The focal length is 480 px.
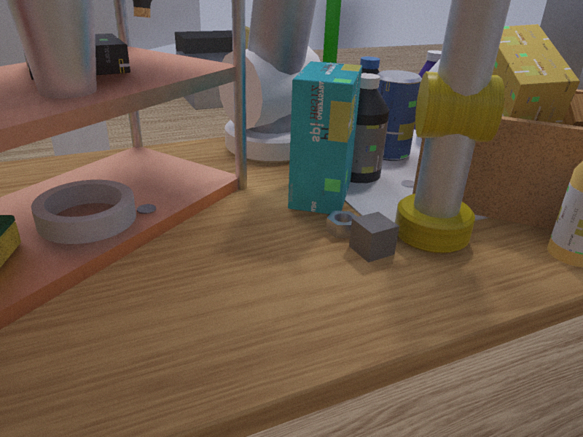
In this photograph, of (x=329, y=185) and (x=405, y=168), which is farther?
(x=405, y=168)

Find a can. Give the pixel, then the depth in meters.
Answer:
[401,111], 0.689 meters

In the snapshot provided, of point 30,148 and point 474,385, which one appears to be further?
point 30,148

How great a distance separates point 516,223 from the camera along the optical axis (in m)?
0.575

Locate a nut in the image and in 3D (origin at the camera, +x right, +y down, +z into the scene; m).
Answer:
[339,223], at (0.053, 0.006, 0.525)

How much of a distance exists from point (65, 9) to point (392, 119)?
452 mm

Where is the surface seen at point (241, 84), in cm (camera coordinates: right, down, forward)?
(-5.8, -15.6, 56.4)

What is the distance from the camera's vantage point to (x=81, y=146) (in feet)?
5.767

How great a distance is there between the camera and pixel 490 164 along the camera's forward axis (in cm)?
55.4

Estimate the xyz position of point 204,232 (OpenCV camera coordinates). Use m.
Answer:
(-0.096, 0.016, 0.532)

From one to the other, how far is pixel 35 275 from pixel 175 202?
0.571 ft

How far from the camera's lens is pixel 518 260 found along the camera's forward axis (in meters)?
0.506

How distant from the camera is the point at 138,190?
581 millimetres

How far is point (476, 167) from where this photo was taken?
22.10 inches

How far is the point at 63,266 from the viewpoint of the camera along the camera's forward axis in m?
0.441

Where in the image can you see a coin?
(146, 209)

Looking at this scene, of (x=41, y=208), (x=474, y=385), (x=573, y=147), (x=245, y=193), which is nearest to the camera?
(x=41, y=208)

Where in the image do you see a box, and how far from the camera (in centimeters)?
[323, 135], 53.0 centimeters

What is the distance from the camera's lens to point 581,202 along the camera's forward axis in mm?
474

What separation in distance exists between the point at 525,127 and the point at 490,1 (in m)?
0.175

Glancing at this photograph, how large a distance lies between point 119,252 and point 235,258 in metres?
0.115
